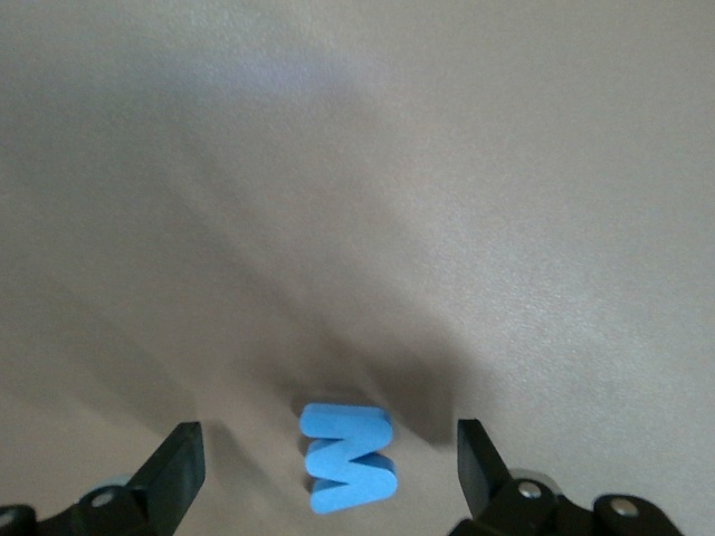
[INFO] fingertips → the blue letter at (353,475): 0.8 in
